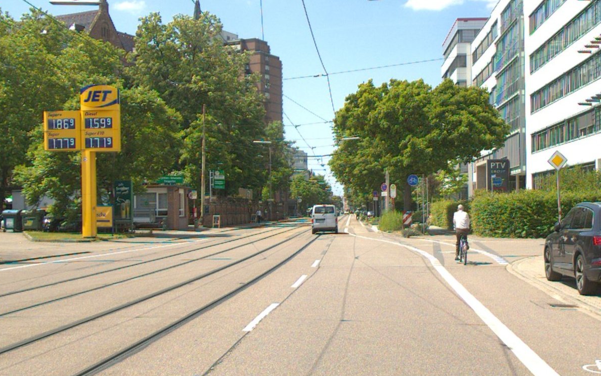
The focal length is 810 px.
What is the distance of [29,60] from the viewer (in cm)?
6647

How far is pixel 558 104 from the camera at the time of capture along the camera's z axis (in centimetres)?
5739

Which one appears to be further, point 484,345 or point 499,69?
point 499,69

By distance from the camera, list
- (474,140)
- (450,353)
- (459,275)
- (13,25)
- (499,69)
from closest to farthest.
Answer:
1. (450,353)
2. (459,275)
3. (474,140)
4. (13,25)
5. (499,69)

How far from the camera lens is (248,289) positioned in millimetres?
15979

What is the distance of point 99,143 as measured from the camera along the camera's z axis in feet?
147

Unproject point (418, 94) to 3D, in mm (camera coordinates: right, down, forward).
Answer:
(7169, -5424, 49149)

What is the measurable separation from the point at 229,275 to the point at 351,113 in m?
32.5

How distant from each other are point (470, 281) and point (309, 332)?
842 centimetres

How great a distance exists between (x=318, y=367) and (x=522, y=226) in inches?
1218

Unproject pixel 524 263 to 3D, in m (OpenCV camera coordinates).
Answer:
(6.29, 2.01, 22.41)

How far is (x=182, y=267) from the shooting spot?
2252 cm

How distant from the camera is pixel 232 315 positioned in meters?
12.0

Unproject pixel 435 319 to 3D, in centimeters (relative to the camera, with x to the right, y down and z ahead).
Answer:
(195, 181, 1159)

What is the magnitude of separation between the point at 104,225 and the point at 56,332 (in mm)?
37979

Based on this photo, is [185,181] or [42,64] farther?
[185,181]

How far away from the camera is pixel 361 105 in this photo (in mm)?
49293

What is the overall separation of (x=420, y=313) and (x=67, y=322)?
203 inches

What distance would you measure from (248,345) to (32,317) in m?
4.26

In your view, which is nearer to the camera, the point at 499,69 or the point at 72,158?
the point at 72,158

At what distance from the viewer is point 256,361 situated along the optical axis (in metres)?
8.31

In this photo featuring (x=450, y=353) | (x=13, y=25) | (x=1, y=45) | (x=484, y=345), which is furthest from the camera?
(x=13, y=25)

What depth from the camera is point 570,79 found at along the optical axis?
2156 inches
